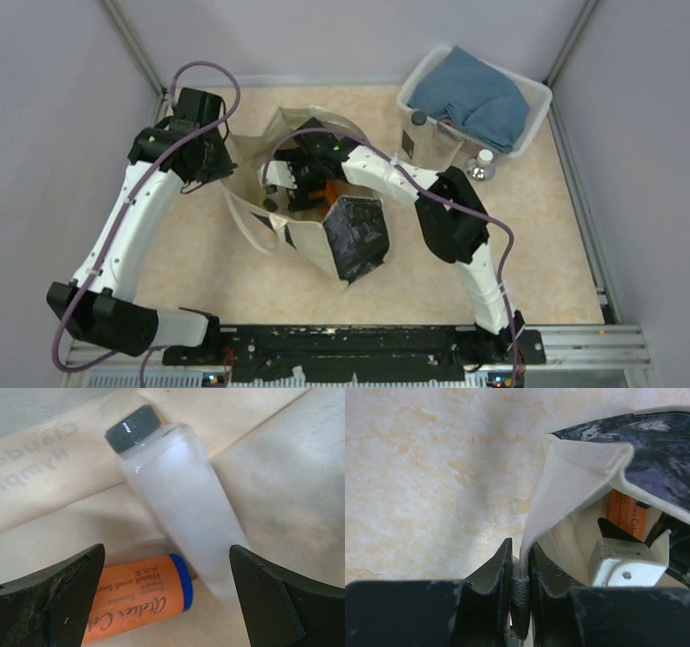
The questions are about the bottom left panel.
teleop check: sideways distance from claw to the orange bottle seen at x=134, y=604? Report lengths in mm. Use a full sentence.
Measured left/right from the fingertips, the orange bottle seen at x=134, y=604 sits 24 mm to the left.
